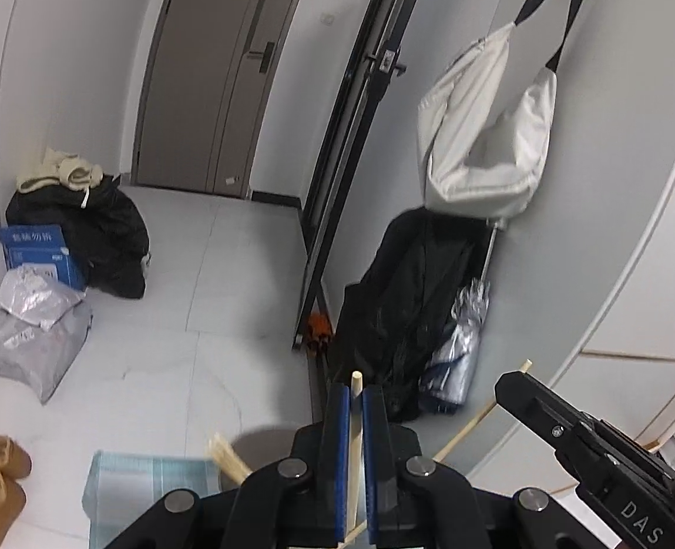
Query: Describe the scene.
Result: A black gripper is in front of an indoor entry area with a pale tiled floor and a closed door at the back. Bags and a box are piled along the left wall, and more items hang on the right. A pale stick stands between the gripper's jaws.
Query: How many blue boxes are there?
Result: There is one blue box.
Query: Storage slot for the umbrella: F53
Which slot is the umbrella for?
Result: Slot F53
Query: If you stretched a string from the hanging white bag @ [489, 143] straight to the folded umbrella @ [460, 348], how long would it be?
Result: 31.9 cm.
Query: Where along the depth axis is the folded umbrella @ [460, 348], counting from the camera?
Result: 52.2 cm.
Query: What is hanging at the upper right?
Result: A white bag with black straps
Query: Find the depth of the point @ [407, 307].
Result: 53.5 cm.
